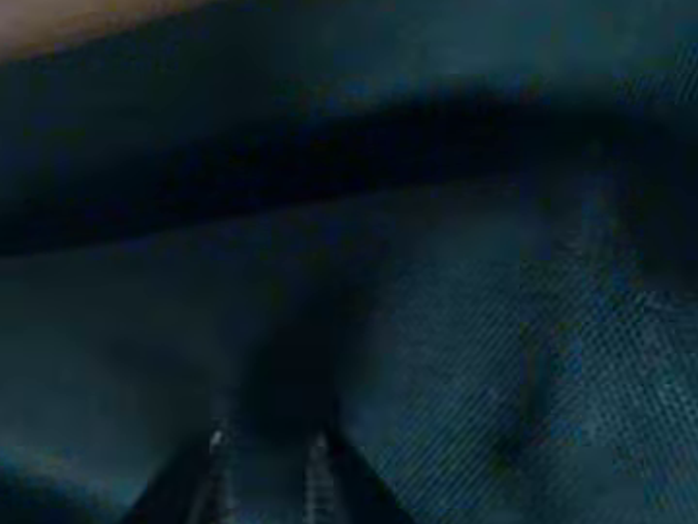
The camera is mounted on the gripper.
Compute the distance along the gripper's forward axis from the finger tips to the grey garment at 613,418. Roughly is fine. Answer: 1 cm ahead.
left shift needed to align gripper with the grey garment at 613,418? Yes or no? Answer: no
